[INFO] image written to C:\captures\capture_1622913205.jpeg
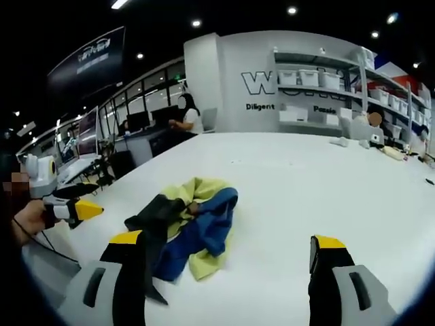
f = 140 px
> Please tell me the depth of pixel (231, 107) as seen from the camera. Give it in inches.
102.0 in
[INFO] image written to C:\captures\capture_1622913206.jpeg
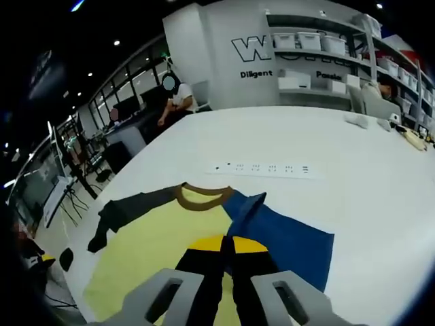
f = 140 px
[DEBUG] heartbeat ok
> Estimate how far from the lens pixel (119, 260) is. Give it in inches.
7.8 in
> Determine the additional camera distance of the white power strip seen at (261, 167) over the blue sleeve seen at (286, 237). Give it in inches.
6.1 in
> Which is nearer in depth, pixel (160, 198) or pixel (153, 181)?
pixel (160, 198)
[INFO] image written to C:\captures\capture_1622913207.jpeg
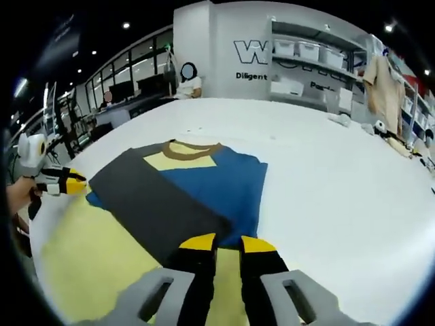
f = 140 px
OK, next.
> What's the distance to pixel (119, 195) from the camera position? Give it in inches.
7.3 in
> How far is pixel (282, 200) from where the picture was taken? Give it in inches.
7.2 in
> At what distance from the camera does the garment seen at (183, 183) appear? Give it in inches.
8.2 in
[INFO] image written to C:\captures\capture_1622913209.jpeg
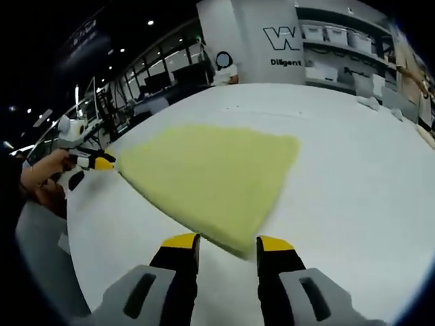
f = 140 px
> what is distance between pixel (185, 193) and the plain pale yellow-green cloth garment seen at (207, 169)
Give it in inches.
2.0 in
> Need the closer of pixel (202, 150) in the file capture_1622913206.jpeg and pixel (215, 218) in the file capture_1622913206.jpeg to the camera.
pixel (215, 218) in the file capture_1622913206.jpeg
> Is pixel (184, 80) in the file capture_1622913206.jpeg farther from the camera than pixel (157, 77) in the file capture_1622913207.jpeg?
nope
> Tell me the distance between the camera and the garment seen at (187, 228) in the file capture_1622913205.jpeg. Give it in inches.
9.8 in
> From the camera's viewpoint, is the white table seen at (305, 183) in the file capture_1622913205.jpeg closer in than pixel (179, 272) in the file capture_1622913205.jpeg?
nope
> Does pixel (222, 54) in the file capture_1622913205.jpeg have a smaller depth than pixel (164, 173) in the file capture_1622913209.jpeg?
nope
